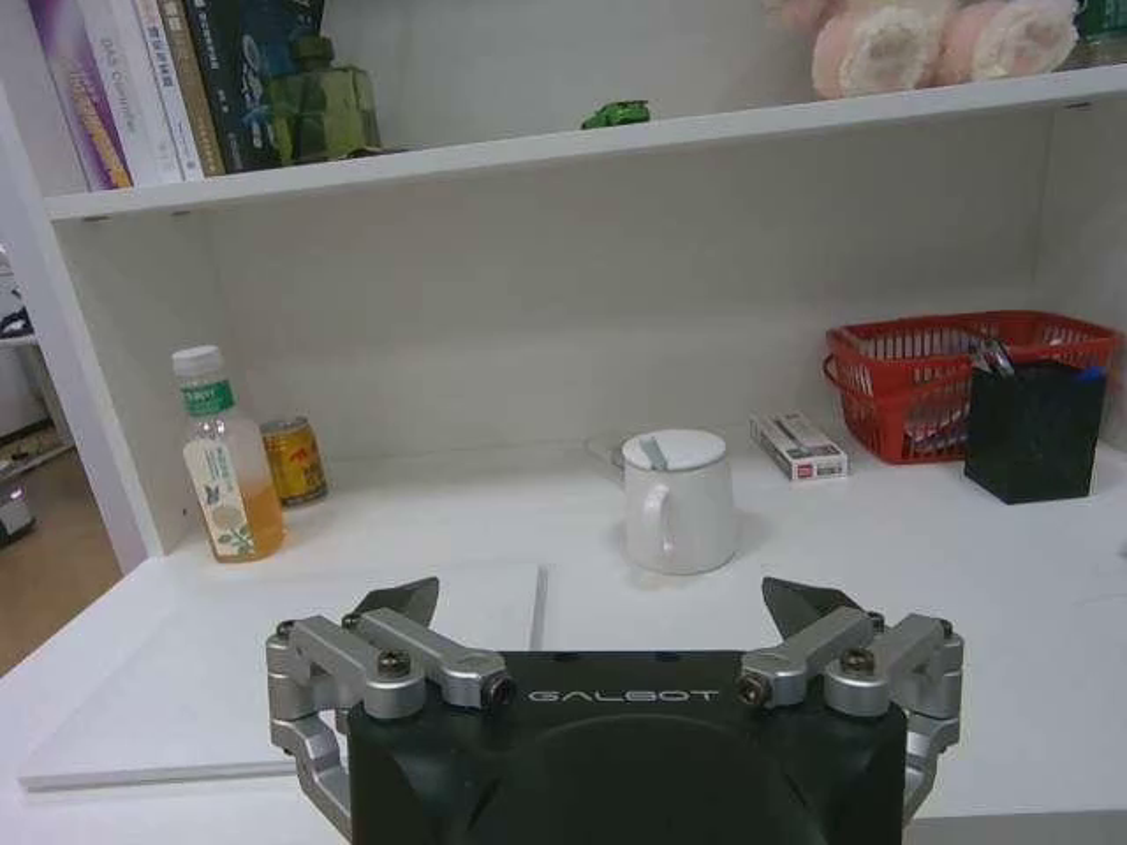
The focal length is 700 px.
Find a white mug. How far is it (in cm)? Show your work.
Pixel: (678, 500)
Opposite edges: (674, 430), (683, 575)
Size in the image = √((683 - 674)² + (575 - 430)²) = 145 px
Physical size ≈ 11.8 cm
Distance = focal length · physical size / size in the image = 700 · 11.8 / 145 = 57.0 cm
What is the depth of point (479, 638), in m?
0.492
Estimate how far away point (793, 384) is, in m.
0.851
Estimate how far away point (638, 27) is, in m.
0.733
